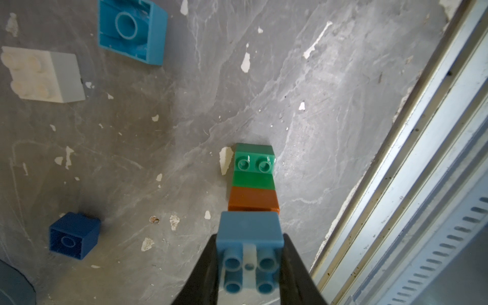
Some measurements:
what sideways move puts the gripper in line with the green brick at column 255, row 157? Tell me briefly.
Answer:
0.7 cm to the right.
Along the approach direction, how far is the green brick at column 255, row 157 past the fingertips? Tell me briefly.
Answer:
Something like 5.1 cm.
For the gripper to line up with the green brick at column 255, row 157, what vertical move in the tool frame is needed? Tell me briefly.
Answer:
A correction of 2.3 cm up.
